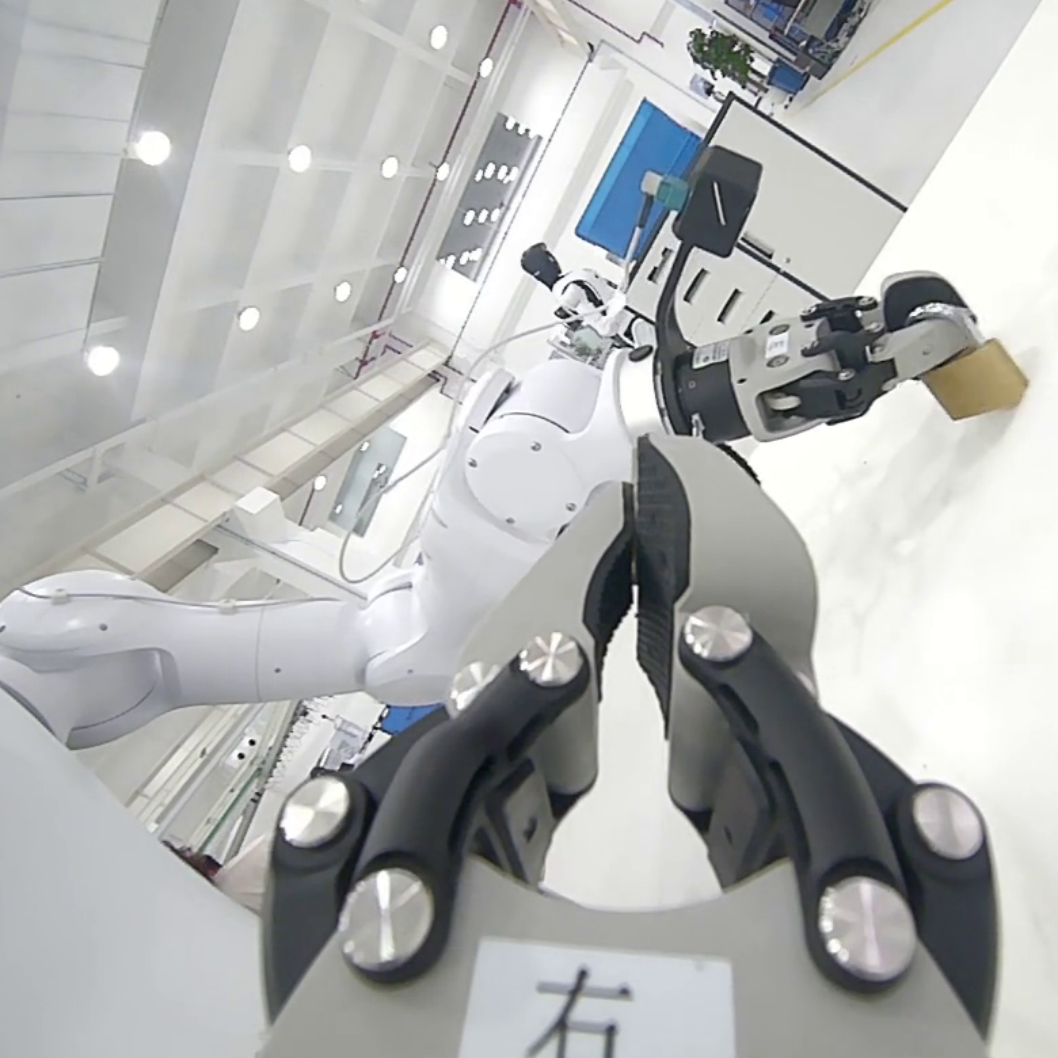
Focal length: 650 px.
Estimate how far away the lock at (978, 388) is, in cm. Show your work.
Real size ≈ 3.0 cm
Edge pixels: (961, 356), (992, 413)
Size in pixels = √((992 − 961)² + (413 − 356)²) = 65 px
Depth = focal length × real size ÷ size in pixels = 650 × 3.0 ÷ 65 = 30.0 cm
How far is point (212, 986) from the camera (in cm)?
35.0
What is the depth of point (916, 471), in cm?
34.0
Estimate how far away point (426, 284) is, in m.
6.081
